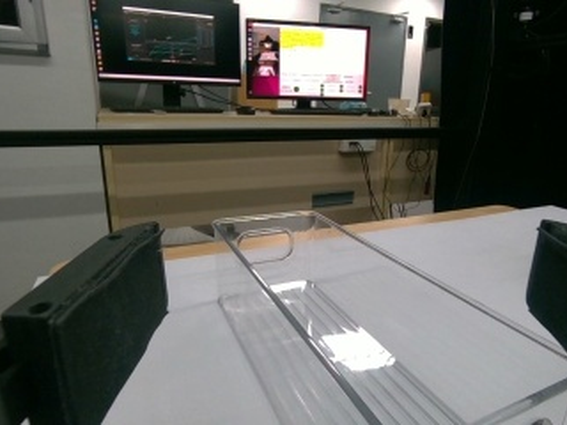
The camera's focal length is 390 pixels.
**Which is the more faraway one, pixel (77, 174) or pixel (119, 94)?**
pixel (119, 94)

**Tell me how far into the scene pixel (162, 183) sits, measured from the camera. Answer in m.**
about 1.46m

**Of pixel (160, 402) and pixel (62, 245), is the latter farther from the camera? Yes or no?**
yes

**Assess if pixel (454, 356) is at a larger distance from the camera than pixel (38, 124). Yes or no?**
no

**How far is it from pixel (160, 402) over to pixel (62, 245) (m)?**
about 1.30m

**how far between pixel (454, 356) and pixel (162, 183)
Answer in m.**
about 1.37m

